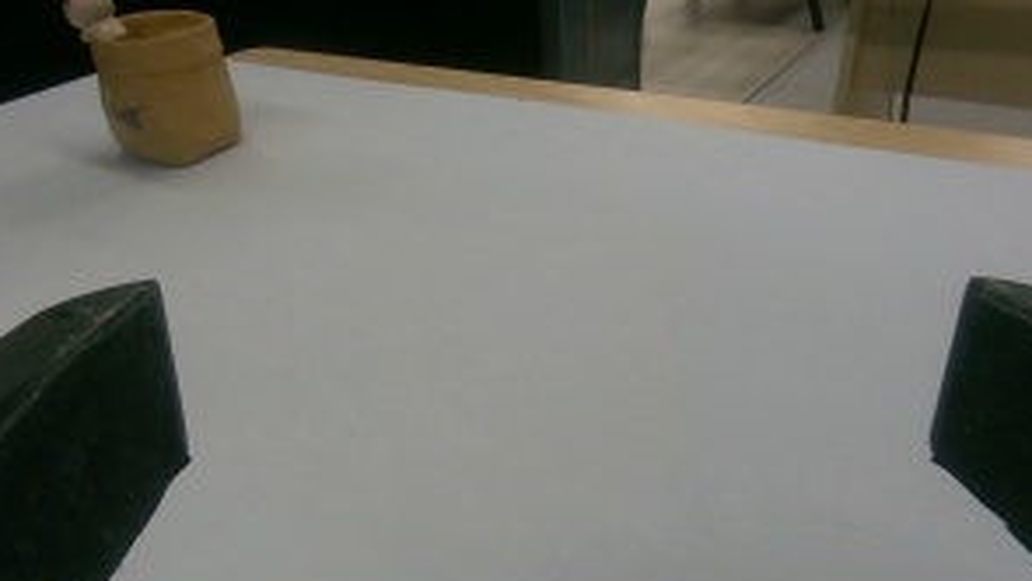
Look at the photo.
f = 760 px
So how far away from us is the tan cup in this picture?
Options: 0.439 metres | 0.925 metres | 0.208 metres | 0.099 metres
0.439 metres

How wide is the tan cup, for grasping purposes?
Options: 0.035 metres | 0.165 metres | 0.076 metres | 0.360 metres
0.076 metres

